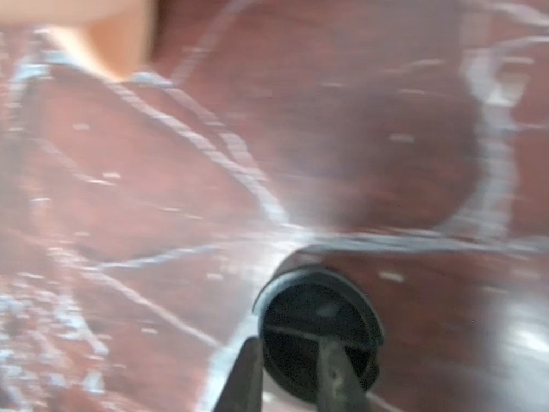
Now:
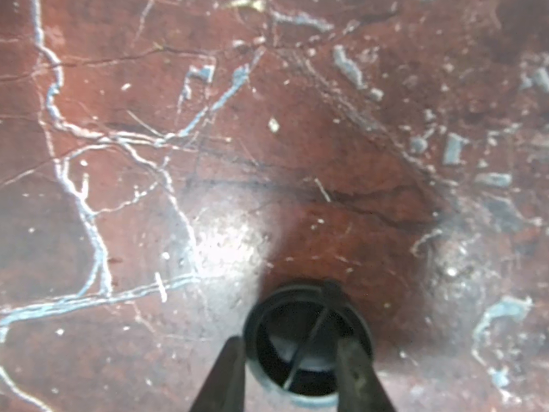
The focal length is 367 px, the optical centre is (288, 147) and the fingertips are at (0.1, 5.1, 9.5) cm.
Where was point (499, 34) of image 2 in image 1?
out of view
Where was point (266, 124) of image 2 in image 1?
out of view
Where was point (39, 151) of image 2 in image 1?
[454, 36]
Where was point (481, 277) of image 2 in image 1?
out of view
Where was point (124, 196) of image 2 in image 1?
out of view
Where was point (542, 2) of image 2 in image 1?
out of view
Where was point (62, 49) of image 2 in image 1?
out of view
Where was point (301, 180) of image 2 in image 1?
out of view
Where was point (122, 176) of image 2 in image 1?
out of view
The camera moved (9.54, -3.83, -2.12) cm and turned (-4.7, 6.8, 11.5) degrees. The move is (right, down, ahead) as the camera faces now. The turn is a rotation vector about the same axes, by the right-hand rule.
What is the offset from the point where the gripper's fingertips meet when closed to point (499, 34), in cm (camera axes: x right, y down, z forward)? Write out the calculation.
In image 1: out of view, so can't triangulate
Estimated depth ≈ 8.2 cm
Right of the camera = (x - centre x) · depth / focal length = (499 - 288) · 8.2 / 367 = 4.7 cm
Down from the camera = (y - centre y) · depth / focal length = (34 - 147) · 8.2 / 367 = -2.5 cm
From the fingertips = (right, down, depth) - fingertips = (4.7, -2.5, 8.2) - (0.1, 5.1, 9.5) = (4.6, -7.6, -1.3) cm
Between the fingers? no
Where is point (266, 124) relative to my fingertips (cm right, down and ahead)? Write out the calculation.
In image 1: out of view, so can't triangulate
Estimated depth ≈ 9.5 cm
Right of the camera = (x - centre x) · depth / focal length = (266 - 288) · 9.5 / 367 = -0.6 cm
Down from the camera = (y - centre y) · depth / focal length = (124 - 147) · 9.5 / 367 = -0.6 cm
From the fingertips = (right, down, depth) - fingertips = (-0.6, -0.6, 9.5) - (0.1, 5.1, 9.5) = (-0.7, -5.7, 0.0) cm
Between the fingers? no
